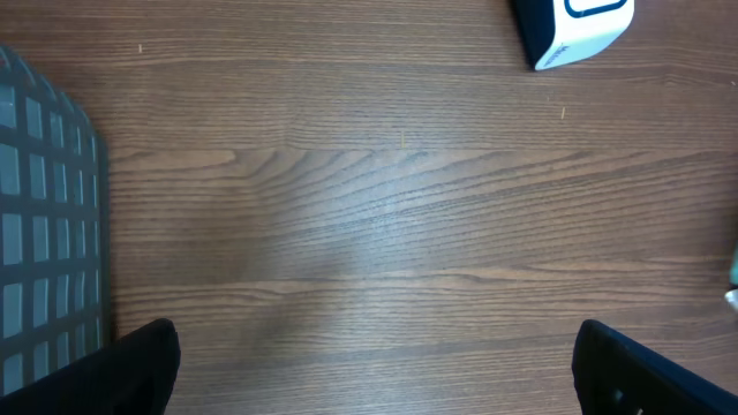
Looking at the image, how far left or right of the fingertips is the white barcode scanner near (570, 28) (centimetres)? About 18.6 centimetres right.
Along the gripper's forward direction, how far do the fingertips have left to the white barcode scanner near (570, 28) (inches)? Close to 12.4 inches.
